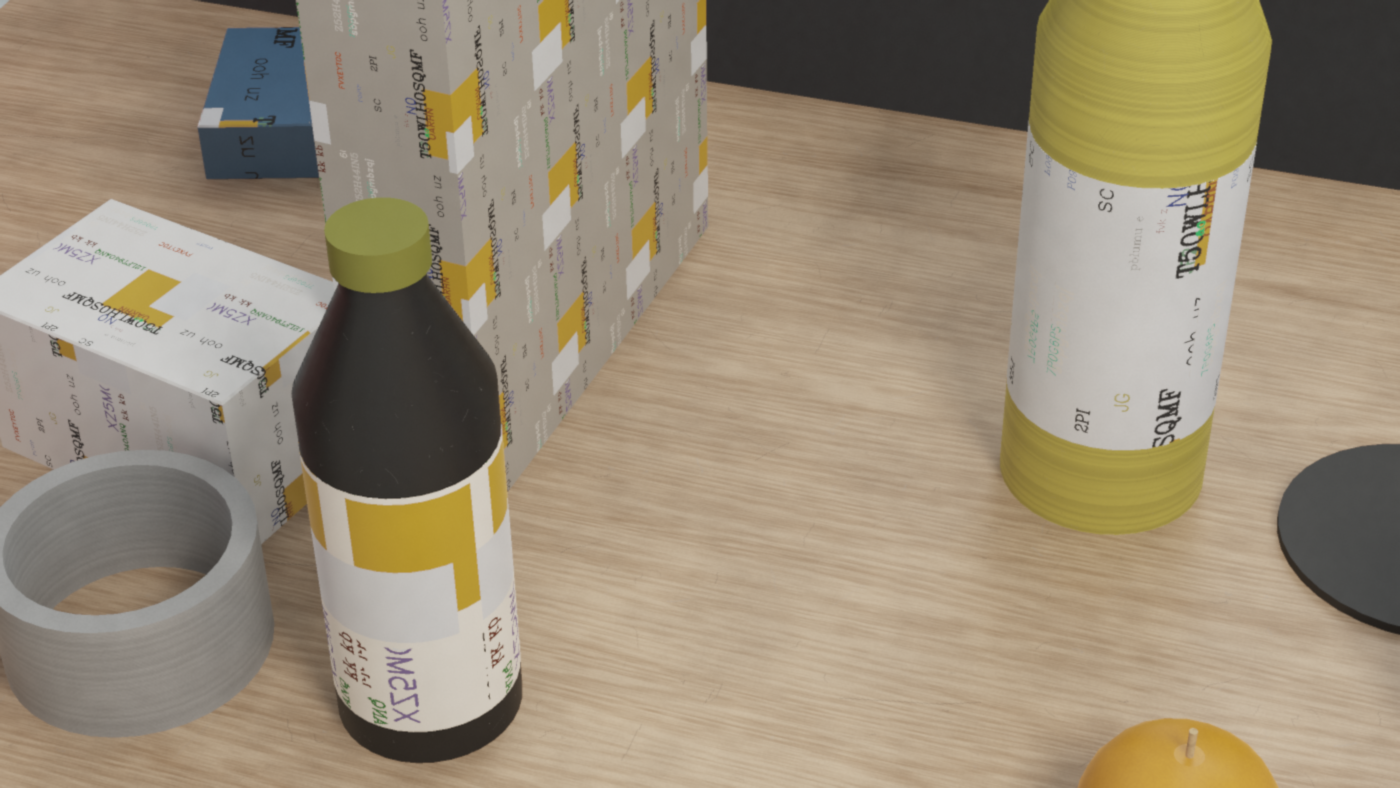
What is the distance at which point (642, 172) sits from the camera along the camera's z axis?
0.934 meters

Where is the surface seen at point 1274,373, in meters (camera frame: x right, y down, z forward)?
(0.227, -0.008, 0.937)

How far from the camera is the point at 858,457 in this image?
89.9 cm

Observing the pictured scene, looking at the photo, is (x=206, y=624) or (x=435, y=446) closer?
(x=435, y=446)

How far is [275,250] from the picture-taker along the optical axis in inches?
39.84

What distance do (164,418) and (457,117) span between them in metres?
0.163

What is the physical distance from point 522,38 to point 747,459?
0.191 m

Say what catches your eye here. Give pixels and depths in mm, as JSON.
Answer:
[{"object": "box", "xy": [158, 352], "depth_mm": 838}]

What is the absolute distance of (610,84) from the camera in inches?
34.72

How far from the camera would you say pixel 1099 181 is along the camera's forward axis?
2.538 feet

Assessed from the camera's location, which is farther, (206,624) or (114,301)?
(114,301)

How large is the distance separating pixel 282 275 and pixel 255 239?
0.151 metres

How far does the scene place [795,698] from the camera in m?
0.799

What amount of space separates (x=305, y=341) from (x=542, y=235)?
9.3 centimetres

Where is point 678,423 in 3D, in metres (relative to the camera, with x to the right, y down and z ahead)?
(-0.008, 0.011, 0.916)

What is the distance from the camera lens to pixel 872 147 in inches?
42.17

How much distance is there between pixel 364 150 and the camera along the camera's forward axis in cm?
79.0

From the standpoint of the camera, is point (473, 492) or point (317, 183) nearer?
point (473, 492)
